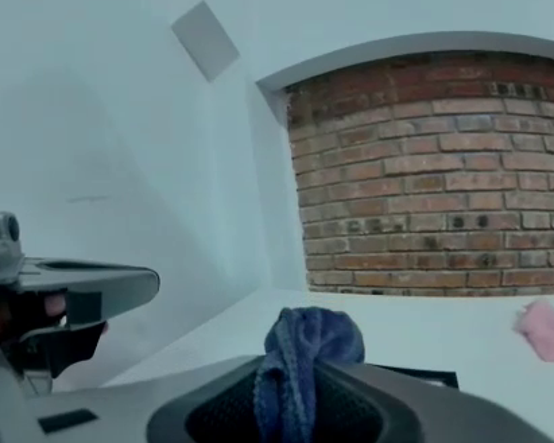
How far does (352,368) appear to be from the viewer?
72 millimetres

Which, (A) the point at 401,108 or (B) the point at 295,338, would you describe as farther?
(A) the point at 401,108

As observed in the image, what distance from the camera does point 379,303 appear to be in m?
0.378

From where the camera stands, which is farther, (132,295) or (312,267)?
(312,267)

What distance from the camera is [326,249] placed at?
2.249ft

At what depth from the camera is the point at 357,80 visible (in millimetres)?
600

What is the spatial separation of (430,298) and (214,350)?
1.476 feet

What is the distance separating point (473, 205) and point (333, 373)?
2.222 ft

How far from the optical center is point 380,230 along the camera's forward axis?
59.4 cm

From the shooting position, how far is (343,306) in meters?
0.393

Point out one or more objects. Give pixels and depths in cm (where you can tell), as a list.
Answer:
- pink cloth [547, 327]
- blue cloth [299, 384]: 7.4 cm

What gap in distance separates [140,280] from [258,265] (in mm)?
466

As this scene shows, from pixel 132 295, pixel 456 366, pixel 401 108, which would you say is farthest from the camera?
pixel 401 108

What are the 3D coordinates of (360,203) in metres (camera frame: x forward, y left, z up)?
(0.623, -0.265, 0.061)

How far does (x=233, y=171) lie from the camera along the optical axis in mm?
604

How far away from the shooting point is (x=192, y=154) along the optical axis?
574mm

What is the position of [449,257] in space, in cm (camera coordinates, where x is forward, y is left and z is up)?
(48.8, -52.0, -9.1)

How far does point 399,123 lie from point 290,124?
1.215 ft
